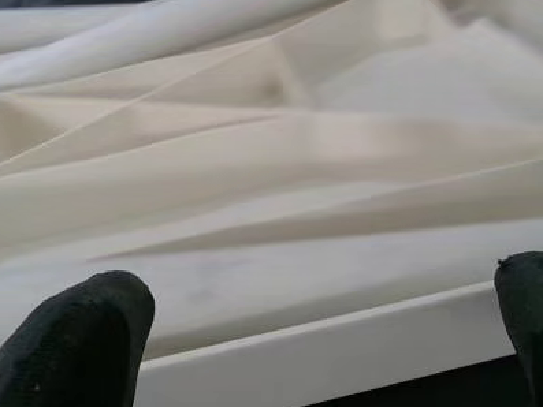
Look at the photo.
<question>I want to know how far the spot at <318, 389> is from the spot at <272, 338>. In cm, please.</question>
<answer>2.0 centimeters.</answer>
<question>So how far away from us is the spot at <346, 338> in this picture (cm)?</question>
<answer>12.9 centimeters.</answer>
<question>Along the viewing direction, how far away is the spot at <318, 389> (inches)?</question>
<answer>5.3 inches.</answer>
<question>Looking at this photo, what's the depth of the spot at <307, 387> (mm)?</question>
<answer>134 millimeters.</answer>
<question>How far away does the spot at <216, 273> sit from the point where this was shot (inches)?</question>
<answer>6.4 inches.</answer>
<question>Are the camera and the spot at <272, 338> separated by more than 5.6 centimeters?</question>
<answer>Yep.</answer>
